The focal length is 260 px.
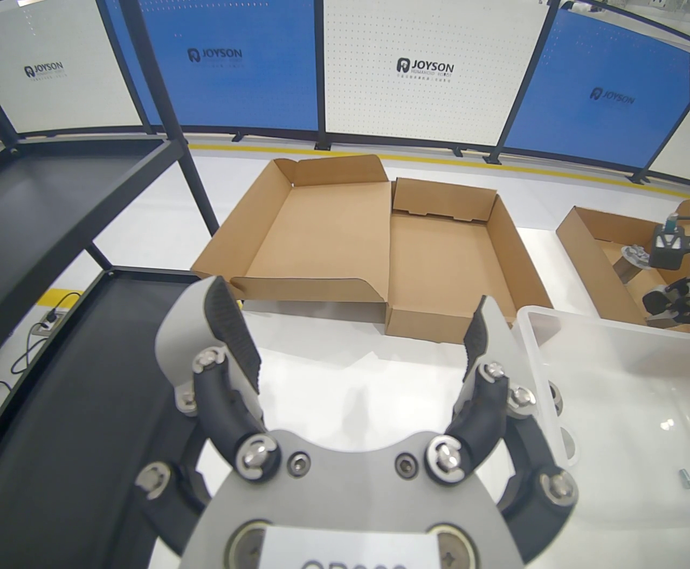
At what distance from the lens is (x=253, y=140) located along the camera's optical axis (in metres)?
2.09

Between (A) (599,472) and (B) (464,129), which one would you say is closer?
(A) (599,472)

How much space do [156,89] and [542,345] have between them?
2.054 ft

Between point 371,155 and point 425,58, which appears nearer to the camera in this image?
point 371,155

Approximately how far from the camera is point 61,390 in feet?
1.55

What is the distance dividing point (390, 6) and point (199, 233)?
1.72 meters

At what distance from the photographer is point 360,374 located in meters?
0.33

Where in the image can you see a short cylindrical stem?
(634, 260)

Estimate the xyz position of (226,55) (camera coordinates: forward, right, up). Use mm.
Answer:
(1587, -754, 1504)

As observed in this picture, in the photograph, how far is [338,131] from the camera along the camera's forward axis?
2023 mm

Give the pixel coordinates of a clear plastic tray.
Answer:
[594,351]

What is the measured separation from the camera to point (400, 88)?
178.1 cm

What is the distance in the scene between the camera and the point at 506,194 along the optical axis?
1.80 m

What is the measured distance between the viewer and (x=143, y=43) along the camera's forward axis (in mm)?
306

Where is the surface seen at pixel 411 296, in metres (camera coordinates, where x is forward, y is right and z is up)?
(0.413, 0.111, -0.017)

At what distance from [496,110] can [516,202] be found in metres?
0.74

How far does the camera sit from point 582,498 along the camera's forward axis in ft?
0.79

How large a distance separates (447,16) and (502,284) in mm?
1943

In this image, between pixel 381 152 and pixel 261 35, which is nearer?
pixel 261 35
